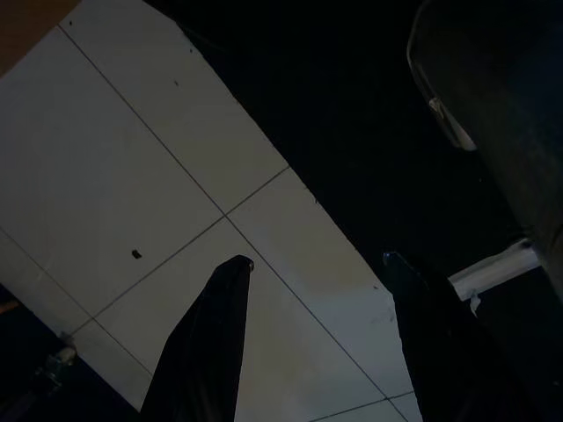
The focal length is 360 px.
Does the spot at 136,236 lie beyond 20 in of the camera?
Yes.

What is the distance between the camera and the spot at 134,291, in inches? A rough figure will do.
Approx. 34 in.

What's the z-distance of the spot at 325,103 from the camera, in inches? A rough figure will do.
Approx. 21 in.

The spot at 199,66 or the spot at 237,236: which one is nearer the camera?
The spot at 199,66.

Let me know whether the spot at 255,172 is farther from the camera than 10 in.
Yes.

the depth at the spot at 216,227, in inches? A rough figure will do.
Approx. 30 in.

